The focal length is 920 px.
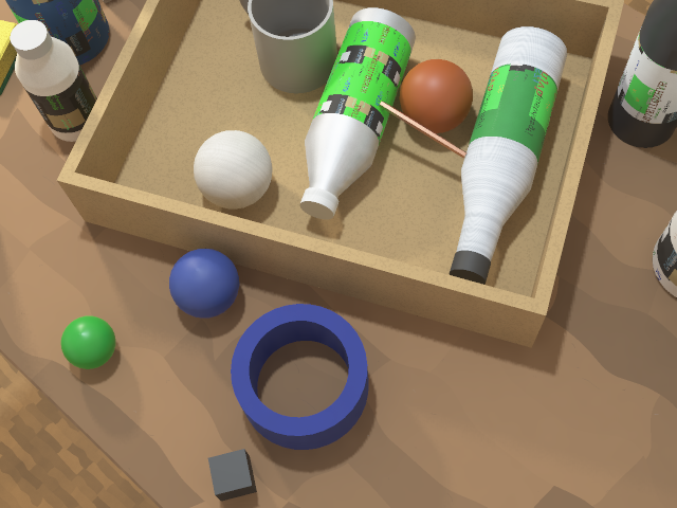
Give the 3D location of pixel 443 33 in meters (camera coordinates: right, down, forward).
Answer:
(0.100, -0.209, 0.870)

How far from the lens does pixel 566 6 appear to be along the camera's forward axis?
800mm

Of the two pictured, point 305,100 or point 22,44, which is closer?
point 22,44

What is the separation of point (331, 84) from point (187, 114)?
0.146 metres

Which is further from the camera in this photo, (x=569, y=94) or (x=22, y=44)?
(x=569, y=94)

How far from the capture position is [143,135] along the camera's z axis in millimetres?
841

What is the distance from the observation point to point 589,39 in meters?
0.829

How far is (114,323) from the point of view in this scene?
770 mm

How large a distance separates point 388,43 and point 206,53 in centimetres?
18.6

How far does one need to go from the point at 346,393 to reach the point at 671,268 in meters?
0.276

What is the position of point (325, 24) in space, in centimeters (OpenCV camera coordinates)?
(-1.1, -19.5, 78.5)

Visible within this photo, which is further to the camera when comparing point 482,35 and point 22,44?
point 482,35

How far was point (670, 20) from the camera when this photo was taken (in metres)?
0.678

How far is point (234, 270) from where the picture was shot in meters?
0.742

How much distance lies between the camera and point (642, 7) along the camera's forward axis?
1928mm

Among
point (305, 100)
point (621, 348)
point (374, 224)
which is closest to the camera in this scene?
point (621, 348)

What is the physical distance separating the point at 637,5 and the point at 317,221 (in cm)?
139.6

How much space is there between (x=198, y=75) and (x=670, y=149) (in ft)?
1.425

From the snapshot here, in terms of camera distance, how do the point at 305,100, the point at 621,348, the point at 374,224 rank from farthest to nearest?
1. the point at 305,100
2. the point at 374,224
3. the point at 621,348

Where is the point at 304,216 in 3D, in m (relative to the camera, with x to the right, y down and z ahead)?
(-0.030, -0.033, 0.799)

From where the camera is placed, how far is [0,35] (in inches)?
34.01

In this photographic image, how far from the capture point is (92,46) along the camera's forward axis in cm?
86.3

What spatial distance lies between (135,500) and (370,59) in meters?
1.041
